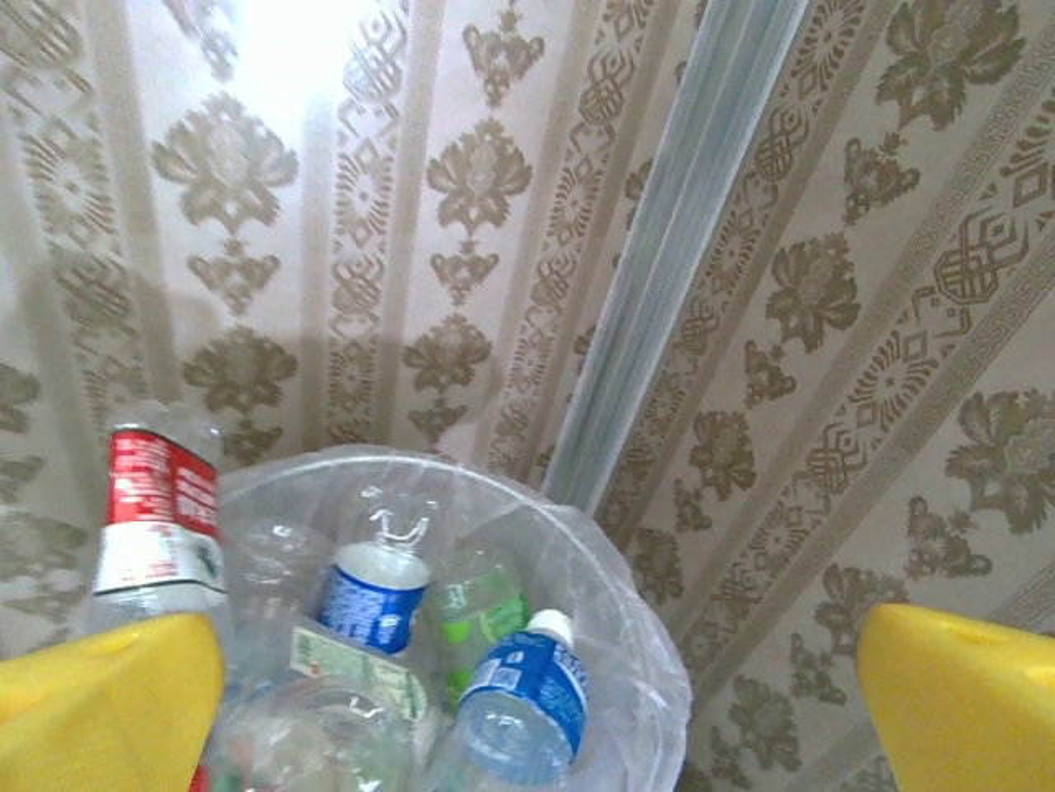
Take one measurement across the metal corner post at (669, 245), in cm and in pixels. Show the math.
True size ≈ 5.4 cm
Edges: (630, 229), (700, 258)
Size in the image = √((700 - 630)² + (258 - 229)²) = 76 px
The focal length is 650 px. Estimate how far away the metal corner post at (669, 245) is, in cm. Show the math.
Depth = focal length × true size / size in the image = 650 × 5.4 / 76 = 46.2 cm
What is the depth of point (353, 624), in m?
0.347
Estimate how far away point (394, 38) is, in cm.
32.4
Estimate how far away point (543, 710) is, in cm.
31.0
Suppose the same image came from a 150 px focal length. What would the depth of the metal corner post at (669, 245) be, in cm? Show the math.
Depth = focal length × true size / size in the image = 150 × 5.4 / 76 = 10.7 cm
